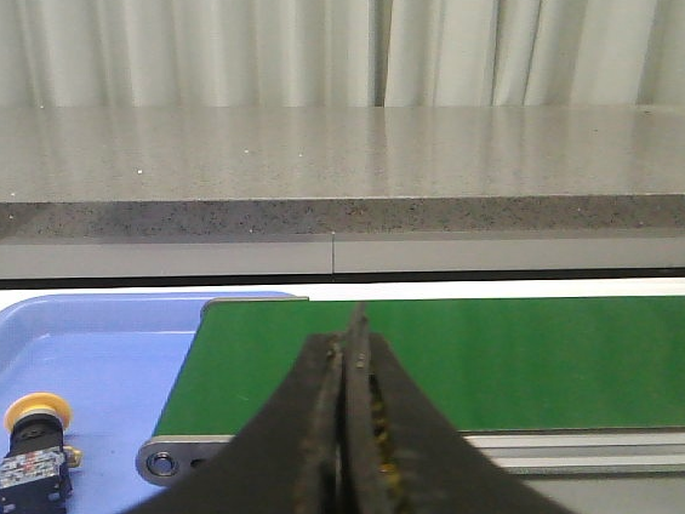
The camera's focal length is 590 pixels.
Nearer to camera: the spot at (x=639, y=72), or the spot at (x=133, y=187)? The spot at (x=133, y=187).
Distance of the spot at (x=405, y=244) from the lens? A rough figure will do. About 0.62 m.
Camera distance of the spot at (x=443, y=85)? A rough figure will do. About 1.16 m.
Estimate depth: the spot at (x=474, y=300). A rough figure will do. About 0.44 m.
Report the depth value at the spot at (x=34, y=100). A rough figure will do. About 1.17 m.
